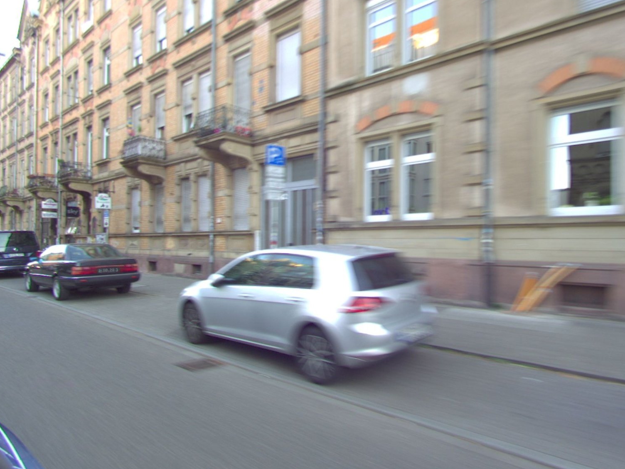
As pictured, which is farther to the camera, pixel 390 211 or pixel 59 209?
pixel 59 209

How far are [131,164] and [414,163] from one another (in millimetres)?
12078

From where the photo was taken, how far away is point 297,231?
39.5 ft

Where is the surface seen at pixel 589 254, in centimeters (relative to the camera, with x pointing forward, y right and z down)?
(674, 468, 33)

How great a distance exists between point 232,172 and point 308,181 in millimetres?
3591

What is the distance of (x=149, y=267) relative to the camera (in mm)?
17764

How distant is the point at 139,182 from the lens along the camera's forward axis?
18712 millimetres

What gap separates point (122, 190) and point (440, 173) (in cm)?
1557

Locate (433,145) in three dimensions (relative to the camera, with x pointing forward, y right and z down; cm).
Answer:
(880, 262, -186)

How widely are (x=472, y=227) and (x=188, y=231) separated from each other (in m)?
11.4

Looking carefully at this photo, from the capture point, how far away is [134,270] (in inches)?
446

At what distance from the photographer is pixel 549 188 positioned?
7.30 meters

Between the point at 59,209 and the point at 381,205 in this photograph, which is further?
the point at 59,209

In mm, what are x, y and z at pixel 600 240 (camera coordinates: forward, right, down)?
(6655, 4810, 101)

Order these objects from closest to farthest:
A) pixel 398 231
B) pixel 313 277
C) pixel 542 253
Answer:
pixel 313 277
pixel 542 253
pixel 398 231

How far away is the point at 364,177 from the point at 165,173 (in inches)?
397

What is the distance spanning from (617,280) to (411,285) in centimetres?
412

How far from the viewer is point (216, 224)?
14.5 meters

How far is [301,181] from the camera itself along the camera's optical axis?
39.0ft

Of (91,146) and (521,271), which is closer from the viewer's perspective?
(521,271)

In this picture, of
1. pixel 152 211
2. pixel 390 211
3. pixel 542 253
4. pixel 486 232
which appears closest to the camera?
pixel 542 253

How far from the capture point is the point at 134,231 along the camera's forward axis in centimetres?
1962

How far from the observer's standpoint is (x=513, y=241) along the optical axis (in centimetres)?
761
